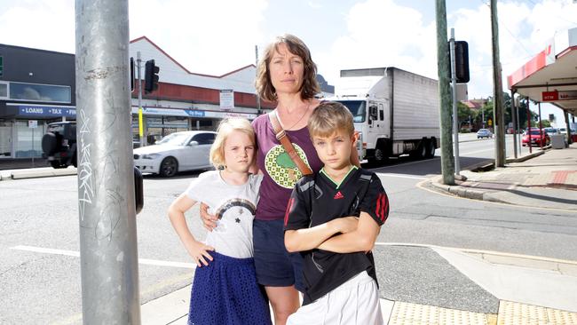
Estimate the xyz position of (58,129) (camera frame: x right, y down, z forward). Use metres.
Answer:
(-1.15, -0.17, 2.32)

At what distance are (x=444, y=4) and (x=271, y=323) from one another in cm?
1155

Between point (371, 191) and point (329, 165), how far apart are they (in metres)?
0.22

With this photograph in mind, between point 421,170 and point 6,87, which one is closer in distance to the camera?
point 421,170

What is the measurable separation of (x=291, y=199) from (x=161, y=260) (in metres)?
3.71

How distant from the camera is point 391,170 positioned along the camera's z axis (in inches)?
668

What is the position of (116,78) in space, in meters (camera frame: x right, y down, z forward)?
(-0.70, -0.34, 1.90)

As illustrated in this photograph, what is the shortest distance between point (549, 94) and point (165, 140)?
19069 millimetres

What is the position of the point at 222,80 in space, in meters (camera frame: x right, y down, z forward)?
(-6.18, -7.67, 43.25)

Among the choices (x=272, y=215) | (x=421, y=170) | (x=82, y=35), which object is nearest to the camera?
(x=82, y=35)

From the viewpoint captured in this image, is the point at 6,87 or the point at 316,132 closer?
the point at 316,132

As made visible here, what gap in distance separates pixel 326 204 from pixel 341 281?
345 mm

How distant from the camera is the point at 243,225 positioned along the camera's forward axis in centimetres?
243

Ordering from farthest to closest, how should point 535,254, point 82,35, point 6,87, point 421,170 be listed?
point 6,87 → point 421,170 → point 535,254 → point 82,35

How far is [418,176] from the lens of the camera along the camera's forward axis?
1480 cm

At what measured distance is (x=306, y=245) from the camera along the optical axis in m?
2.01

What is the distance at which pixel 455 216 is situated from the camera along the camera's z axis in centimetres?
795

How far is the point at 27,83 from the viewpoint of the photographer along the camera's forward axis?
28.5 meters

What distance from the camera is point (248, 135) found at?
8.02ft

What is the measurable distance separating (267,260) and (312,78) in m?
1.00

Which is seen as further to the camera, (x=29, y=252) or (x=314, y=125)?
(x=29, y=252)

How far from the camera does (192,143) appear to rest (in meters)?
15.4

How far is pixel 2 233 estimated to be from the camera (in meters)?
6.79
